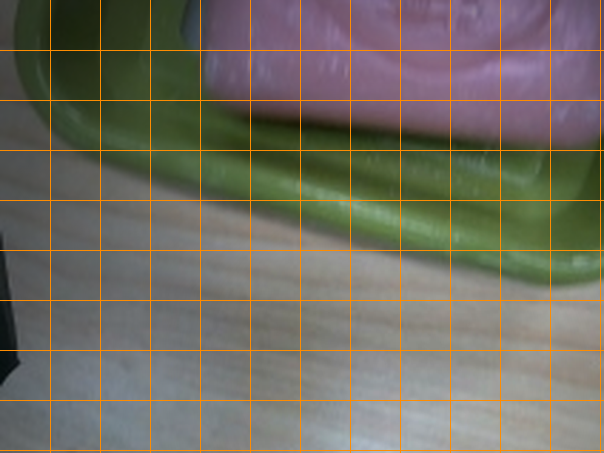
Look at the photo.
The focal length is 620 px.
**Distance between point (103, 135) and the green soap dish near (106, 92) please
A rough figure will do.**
0.02 meters

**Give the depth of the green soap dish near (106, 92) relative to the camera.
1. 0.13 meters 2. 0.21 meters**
1

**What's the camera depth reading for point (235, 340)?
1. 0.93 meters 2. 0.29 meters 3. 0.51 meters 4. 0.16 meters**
4

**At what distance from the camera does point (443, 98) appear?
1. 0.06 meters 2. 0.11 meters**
2

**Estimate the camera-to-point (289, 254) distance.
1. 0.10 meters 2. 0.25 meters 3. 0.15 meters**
3

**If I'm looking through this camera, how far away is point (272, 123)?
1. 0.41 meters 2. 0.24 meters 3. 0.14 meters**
3

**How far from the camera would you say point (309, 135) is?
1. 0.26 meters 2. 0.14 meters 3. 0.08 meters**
2

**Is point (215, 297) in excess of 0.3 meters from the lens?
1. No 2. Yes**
1

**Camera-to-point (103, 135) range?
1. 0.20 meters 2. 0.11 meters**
2

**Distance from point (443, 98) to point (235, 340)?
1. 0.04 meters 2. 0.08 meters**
2

